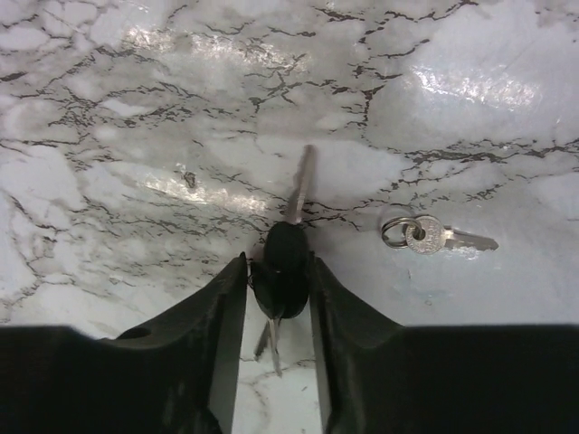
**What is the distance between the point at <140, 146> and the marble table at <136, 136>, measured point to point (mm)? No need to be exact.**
4 millimetres

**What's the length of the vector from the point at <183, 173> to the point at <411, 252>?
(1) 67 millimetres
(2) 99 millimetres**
2

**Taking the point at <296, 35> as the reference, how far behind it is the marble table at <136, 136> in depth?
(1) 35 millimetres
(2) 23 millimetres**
2

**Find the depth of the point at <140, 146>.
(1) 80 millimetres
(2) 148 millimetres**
2

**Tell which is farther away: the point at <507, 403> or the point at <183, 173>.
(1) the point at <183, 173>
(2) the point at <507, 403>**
1

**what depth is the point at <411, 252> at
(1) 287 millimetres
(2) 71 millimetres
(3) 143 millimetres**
3

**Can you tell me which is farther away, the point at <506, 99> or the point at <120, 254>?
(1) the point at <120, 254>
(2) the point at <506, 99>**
1

